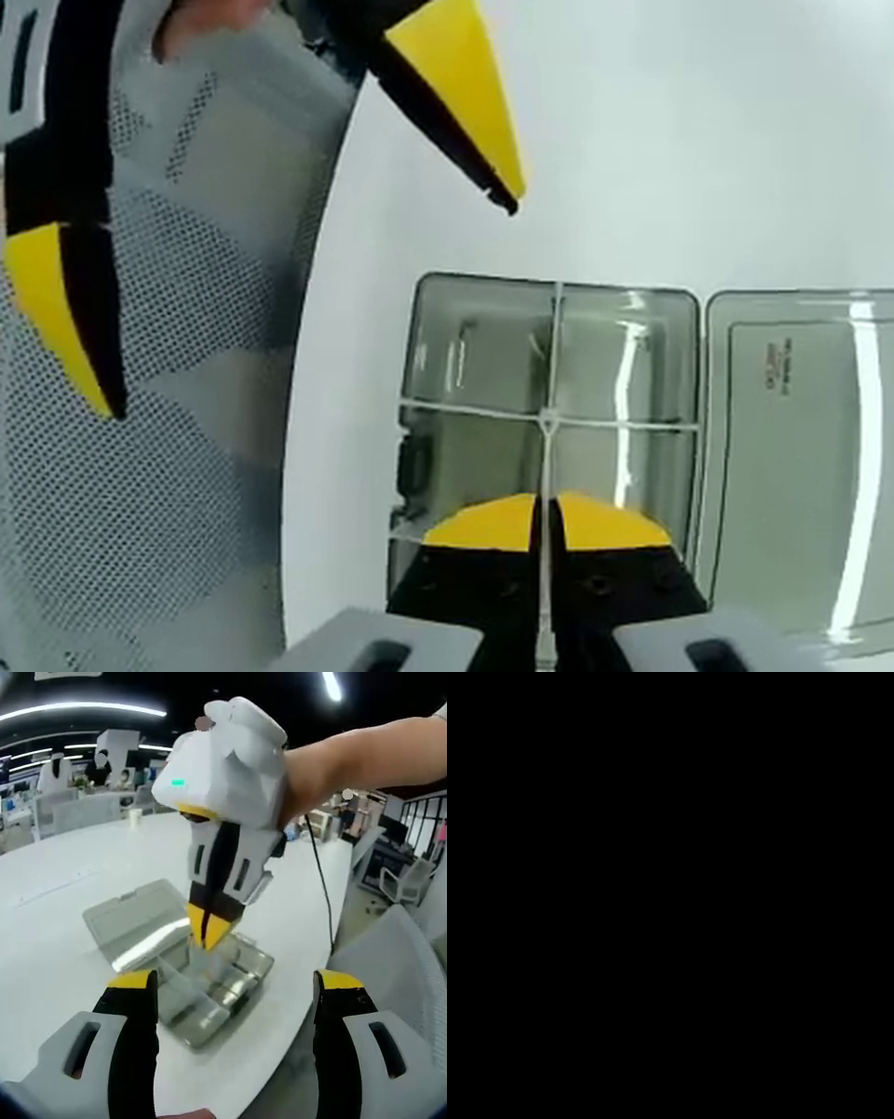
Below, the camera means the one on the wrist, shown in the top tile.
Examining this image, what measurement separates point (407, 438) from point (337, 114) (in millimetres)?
214

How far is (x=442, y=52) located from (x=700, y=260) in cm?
18.8

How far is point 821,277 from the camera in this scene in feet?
0.642

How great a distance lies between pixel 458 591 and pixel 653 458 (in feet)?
0.520

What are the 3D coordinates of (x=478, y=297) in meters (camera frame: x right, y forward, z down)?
(0.013, 0.202, -0.016)

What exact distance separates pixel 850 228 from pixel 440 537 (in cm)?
27.7

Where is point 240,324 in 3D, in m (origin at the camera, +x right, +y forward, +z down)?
(-0.122, 0.257, -0.004)

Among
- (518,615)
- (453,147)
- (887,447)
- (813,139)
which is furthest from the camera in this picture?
(813,139)

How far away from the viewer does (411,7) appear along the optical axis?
0.256 ft

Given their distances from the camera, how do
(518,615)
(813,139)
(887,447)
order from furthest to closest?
(813,139) > (887,447) > (518,615)

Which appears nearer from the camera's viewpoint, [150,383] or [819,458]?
[819,458]

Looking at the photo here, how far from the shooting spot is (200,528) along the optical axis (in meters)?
0.227

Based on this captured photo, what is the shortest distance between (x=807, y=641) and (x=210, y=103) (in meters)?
0.395

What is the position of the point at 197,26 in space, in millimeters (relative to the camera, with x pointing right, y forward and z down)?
(-80, 103, -87)

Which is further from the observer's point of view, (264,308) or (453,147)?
(264,308)

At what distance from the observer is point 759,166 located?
8.45 inches

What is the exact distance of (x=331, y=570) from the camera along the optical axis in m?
0.225

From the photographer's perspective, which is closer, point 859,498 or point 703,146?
point 859,498

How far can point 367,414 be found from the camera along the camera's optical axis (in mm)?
236

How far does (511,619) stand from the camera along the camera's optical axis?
2.49 inches

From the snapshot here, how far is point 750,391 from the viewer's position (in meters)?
0.161

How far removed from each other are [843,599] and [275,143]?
1.233ft

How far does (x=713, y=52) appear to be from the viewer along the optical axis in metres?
0.234
